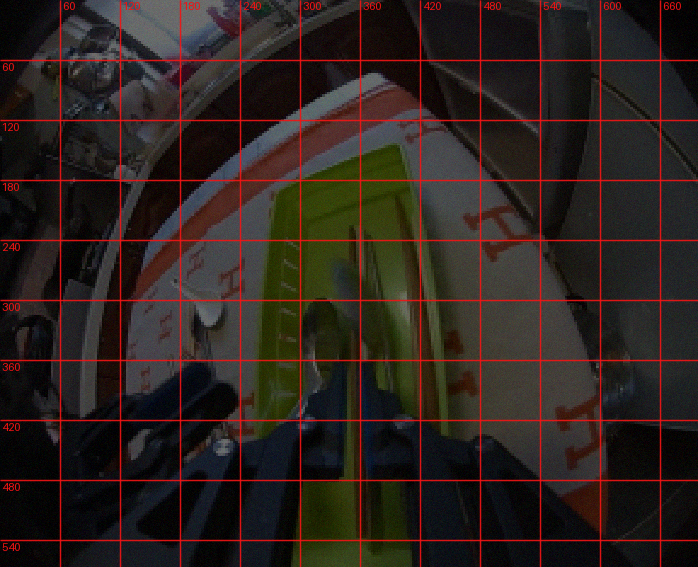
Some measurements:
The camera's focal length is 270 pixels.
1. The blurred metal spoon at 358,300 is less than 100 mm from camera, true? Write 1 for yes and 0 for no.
0
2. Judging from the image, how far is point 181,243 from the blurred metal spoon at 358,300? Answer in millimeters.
Somewhere around 407 mm.
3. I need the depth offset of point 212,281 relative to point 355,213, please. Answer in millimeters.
by 78 mm
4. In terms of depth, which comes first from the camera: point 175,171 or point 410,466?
Going with point 410,466.
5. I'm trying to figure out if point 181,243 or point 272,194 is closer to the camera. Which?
It's point 272,194.
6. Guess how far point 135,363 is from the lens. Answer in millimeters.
378 mm from the camera.
